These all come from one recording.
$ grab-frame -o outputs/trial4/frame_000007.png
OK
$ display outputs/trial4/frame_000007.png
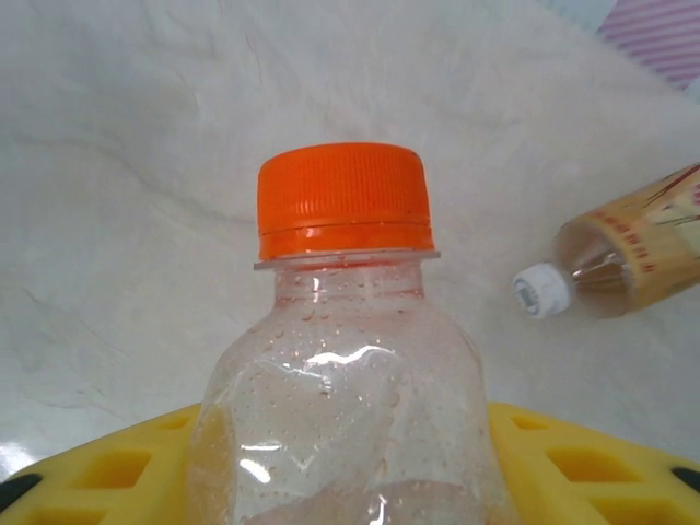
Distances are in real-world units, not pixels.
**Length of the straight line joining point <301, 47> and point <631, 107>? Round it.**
The real-world distance between point <301, 47> and point <631, 107> is approximately 27 cm.

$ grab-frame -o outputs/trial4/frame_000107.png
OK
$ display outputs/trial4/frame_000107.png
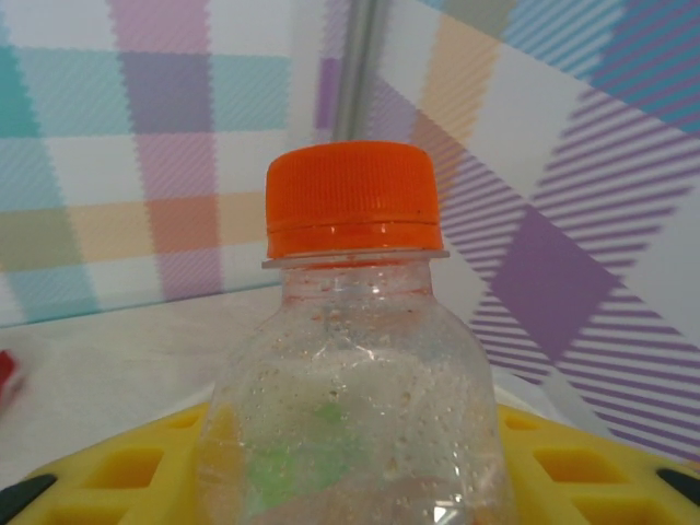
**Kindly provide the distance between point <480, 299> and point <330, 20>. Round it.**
The estimated distance from point <330, 20> to point <480, 299> is 35 cm.

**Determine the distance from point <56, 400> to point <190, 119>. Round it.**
The estimated distance from point <190, 119> to point <56, 400> is 36 cm.

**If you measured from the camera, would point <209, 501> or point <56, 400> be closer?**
Of point <209, 501> and point <56, 400>, the one in front from the camera's view is point <209, 501>.

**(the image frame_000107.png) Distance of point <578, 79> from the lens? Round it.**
The range from the camera to point <578, 79> is 27 cm.

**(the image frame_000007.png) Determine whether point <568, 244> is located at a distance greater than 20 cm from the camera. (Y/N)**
Y.

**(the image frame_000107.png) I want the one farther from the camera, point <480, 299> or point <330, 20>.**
Of the two, point <480, 299> and point <330, 20>, the farther is point <330, 20>.

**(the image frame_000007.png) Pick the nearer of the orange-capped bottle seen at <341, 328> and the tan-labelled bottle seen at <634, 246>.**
Between the orange-capped bottle seen at <341, 328> and the tan-labelled bottle seen at <634, 246>, the one more in the foreground is the orange-capped bottle.

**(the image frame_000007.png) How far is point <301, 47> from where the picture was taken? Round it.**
In camera coordinates, point <301, 47> has a depth of 35 cm.

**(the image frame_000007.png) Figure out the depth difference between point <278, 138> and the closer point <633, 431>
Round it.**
Measured from the camera, point <278, 138> sits behind point <633, 431> by 6 cm.

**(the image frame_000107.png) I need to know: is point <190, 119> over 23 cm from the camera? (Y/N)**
Y.

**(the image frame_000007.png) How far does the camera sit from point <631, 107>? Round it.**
Measured from the camera, point <631, 107> is 34 cm away.

